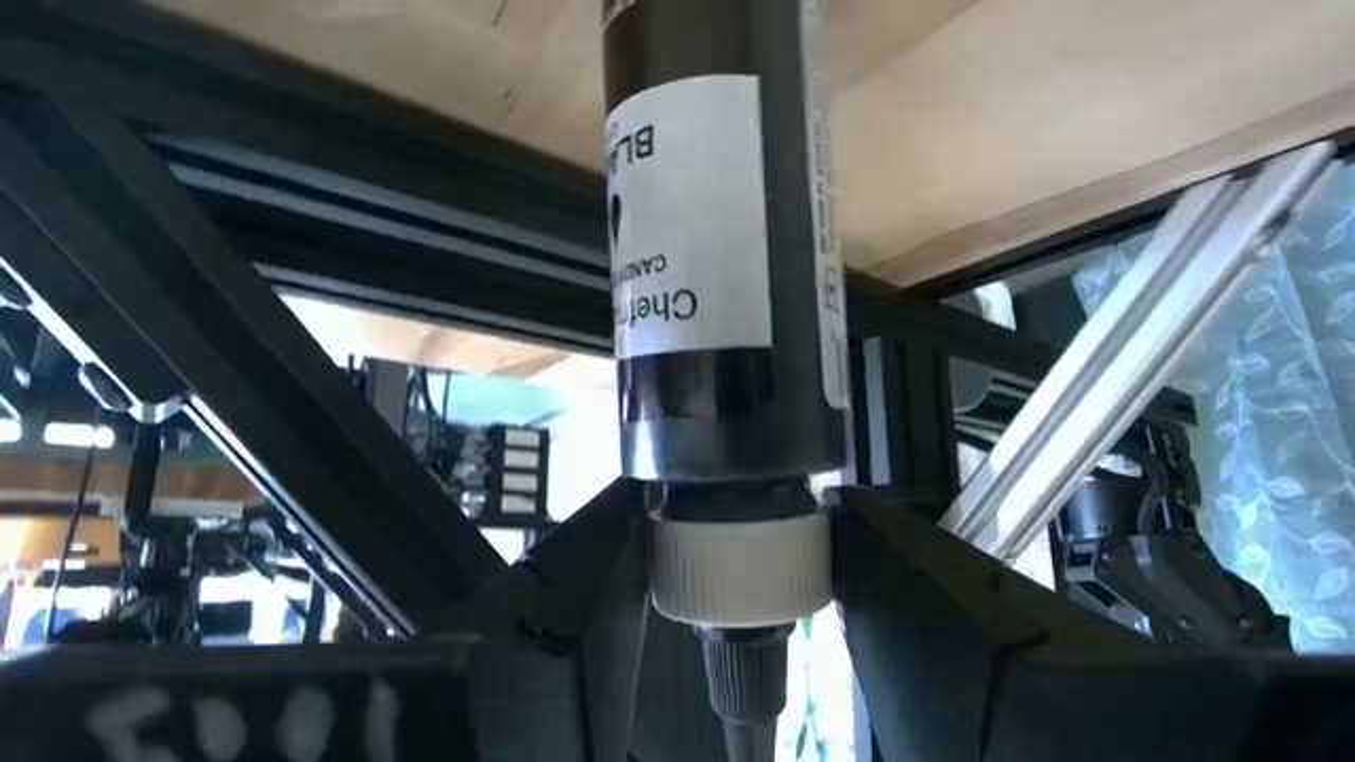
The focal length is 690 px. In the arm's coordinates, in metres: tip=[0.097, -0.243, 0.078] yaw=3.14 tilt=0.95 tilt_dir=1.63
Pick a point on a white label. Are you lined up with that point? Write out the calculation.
White label: at (684, 128)
Where the gripper would land if lowered straight down: (696, 62)
Gap right in the picture ≈ -0.006 m
Gap up in the picture ≈ 0.032 m, ignoring height (the point only appears below the landing spot because of the viewpoint)
Picture right, in the arm's axes = (cos(yaw), sin(yaw)) = (cos(3.14), sin(3.14)) = (-1.000, 0.002)
Picture up, in the arm's axes = (-sin(yaw), cos(yaw)) = (-0.002, -1.000)
Move = gap right · picture right + gap up · picture up = -0.006 · (-1.000, 0.002) + 0.032 · (-0.002, -1.000) = (0.006, -0.032) m
Target = tip + move = (0.097, -0.243) + (0.006, -0.032) = (0.103, -0.275) m
Length of the move = √(0.006² + (-0.032)²) = 0.033 m
Lined up (within 0.02 m)? 0.033 ≥ 0.02, so no
